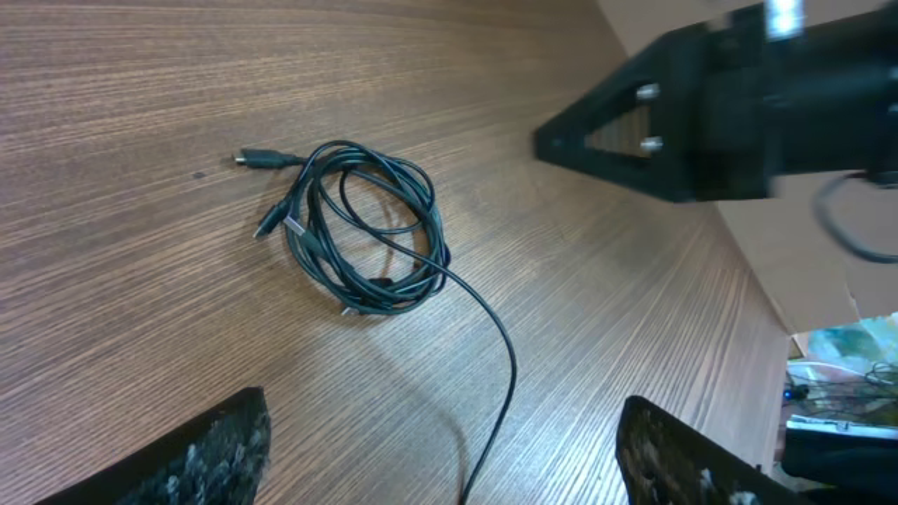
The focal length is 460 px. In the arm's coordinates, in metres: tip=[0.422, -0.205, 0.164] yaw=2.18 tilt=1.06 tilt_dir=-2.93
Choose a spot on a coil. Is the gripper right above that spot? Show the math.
Coil: pixel (365, 232)
Where the gripper would land: (241, 455)
Gap right in the picture ≈ 0.053 m
Gap up in the picture ≈ 0.146 m
Picture right, in the arm's axes = (cos(yaw), sin(yaw)) = (cos(2.18), sin(2.18)) = (-0.572, 0.820)
Picture up, in the arm's axes = (-sin(yaw), cos(yaw)) = (-0.820, -0.572)
Move = gap right × picture right + gap up × picture up = 0.053 × (-0.572, 0.820) + 0.146 × (-0.820, -0.572) = (-0.150, -0.040) m
Target = tip + move = (0.422, -0.205) + (-0.150, -0.040) = (0.272, -0.245) m
Distance to move = √((-0.150)² + (-0.040)²) = 0.155 m
Lined up (within 0.02 m)? 0.155 ≥ 0.02, so no
